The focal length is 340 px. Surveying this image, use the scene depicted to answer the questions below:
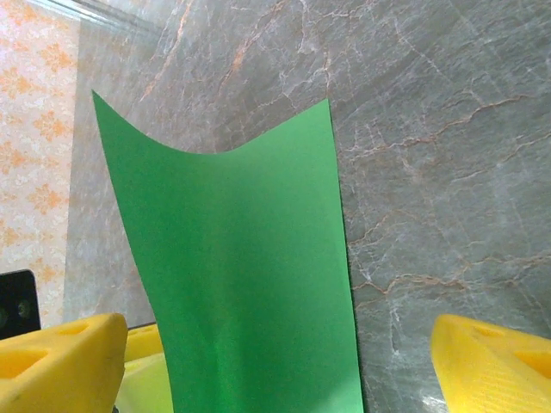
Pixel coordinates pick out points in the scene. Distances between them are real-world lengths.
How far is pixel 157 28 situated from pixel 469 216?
35.4 cm

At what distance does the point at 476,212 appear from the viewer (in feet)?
0.377

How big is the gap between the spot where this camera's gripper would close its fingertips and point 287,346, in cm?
8.8

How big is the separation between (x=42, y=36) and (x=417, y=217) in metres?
0.798

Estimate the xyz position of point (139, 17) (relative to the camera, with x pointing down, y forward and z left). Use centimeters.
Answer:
(-21.8, 39.0, 16.3)

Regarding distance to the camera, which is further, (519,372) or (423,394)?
(423,394)

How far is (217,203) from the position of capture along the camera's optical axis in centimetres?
20.5

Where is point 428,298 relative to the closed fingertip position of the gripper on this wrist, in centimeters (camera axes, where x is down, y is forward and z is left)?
(0.0, 3.2, -5.5)

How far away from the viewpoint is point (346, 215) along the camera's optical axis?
155mm

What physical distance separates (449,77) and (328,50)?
6.7 centimetres

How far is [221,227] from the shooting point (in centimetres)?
20.1

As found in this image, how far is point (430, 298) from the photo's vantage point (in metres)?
0.124

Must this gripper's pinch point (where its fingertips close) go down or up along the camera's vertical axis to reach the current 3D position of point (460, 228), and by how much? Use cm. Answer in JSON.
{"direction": "up", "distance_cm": 2.6}

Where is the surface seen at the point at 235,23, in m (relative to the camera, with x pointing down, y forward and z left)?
(-0.127, 0.236, 0.031)

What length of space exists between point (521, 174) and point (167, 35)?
0.325 meters

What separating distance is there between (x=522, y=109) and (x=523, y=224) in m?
0.037

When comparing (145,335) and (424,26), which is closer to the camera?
(424,26)

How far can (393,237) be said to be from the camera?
0.137 metres

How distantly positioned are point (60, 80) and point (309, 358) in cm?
73.6

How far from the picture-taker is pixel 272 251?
185 millimetres

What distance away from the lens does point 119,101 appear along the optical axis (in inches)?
16.90

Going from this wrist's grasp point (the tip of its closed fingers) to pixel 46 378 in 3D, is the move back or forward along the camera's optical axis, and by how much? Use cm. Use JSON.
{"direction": "back", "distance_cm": 2.9}

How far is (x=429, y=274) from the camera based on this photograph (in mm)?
125

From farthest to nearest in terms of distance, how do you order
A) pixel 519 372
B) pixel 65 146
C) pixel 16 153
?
pixel 65 146
pixel 16 153
pixel 519 372

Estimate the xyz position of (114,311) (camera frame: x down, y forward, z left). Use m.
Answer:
(0.125, 0.388, 0.191)

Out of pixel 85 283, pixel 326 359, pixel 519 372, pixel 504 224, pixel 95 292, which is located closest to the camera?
pixel 519 372

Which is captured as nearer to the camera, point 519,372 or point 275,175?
point 519,372
